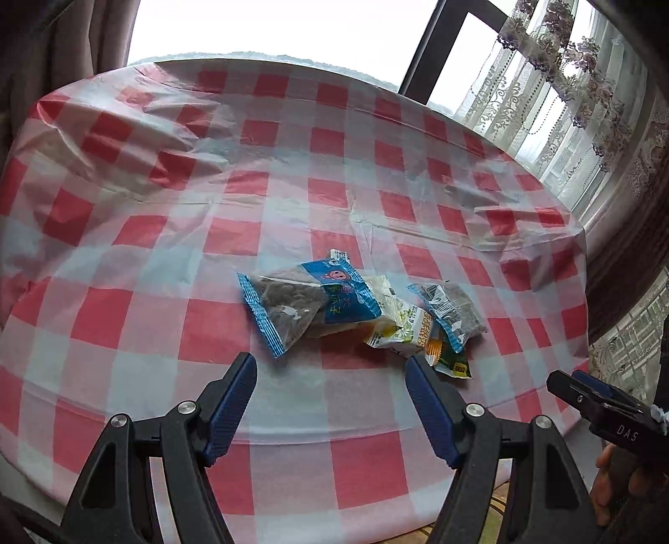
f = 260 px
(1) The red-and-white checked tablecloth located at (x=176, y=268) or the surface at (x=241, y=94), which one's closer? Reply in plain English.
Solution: The red-and-white checked tablecloth located at (x=176, y=268) is closest.
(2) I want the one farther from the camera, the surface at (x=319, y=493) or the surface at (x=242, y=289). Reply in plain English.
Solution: The surface at (x=242, y=289) is further.
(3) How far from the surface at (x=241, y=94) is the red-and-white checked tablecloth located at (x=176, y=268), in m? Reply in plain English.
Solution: Approximately 0.340m.
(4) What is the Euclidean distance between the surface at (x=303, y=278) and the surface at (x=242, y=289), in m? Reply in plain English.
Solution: Approximately 0.052m.
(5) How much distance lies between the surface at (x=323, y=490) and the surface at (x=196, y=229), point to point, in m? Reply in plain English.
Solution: Roughly 0.266m in a straight line.
